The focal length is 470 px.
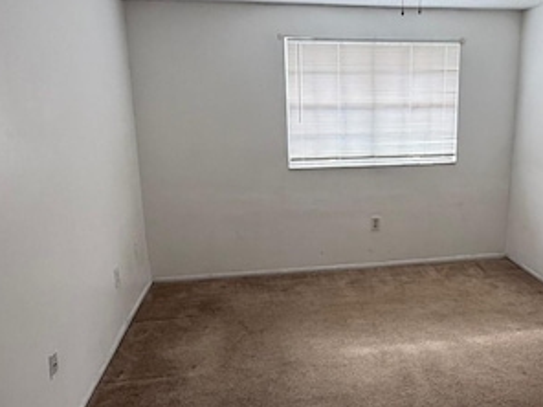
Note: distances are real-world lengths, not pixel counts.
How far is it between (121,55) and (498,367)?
3211 millimetres

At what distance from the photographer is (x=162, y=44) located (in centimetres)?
369

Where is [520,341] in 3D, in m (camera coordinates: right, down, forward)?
(1.58, 0.87, 2.81)

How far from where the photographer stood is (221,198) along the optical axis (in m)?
4.01

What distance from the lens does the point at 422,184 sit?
4.02 metres

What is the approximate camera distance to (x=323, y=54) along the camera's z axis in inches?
148

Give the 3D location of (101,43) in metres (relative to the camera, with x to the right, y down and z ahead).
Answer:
(-1.00, -1.00, 3.09)

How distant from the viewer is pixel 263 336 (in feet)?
10.4

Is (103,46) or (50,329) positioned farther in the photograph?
(103,46)

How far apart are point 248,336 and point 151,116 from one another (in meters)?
1.83

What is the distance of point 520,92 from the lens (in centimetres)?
381

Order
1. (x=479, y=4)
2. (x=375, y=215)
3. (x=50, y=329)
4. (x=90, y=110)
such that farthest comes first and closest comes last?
(x=375, y=215) > (x=479, y=4) > (x=90, y=110) > (x=50, y=329)

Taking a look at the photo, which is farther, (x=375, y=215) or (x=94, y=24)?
(x=375, y=215)

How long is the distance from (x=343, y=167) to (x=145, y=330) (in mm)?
1930

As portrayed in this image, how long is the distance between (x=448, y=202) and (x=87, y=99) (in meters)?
2.94

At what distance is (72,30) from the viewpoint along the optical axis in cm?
261

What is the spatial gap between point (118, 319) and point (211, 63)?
6.39ft

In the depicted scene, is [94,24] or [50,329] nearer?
[50,329]

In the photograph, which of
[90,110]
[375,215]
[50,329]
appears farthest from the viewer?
[375,215]

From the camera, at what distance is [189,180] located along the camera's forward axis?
13.0 ft

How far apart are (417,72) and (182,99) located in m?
1.92

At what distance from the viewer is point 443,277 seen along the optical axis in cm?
384

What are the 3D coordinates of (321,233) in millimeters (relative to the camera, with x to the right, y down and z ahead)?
(472, 254, 4104)
